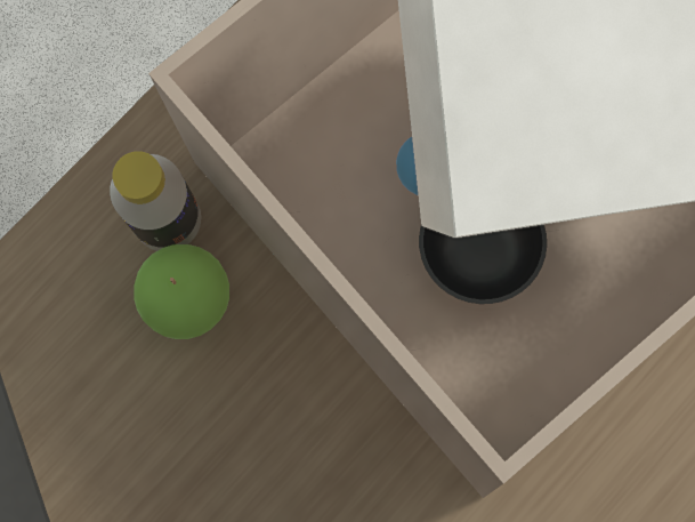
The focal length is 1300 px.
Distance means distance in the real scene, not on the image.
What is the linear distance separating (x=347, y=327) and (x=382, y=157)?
14.7 cm

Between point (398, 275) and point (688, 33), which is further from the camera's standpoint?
point (398, 275)

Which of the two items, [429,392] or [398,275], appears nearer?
[429,392]

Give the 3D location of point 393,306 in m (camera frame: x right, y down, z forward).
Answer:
(0.031, 0.031, 0.866)

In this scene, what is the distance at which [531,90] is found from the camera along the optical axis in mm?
679

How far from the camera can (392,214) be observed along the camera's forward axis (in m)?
0.880

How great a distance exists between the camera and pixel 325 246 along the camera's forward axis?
877mm

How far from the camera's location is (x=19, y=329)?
876mm

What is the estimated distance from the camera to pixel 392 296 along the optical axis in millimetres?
868

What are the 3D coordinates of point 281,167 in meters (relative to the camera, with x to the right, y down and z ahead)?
(-0.046, -0.064, 0.891)

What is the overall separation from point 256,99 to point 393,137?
10.0 centimetres

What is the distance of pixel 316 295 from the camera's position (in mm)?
822

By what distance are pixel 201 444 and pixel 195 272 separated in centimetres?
11.8

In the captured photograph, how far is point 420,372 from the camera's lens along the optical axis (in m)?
0.688

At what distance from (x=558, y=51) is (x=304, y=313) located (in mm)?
278

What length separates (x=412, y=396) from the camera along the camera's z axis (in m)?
0.759
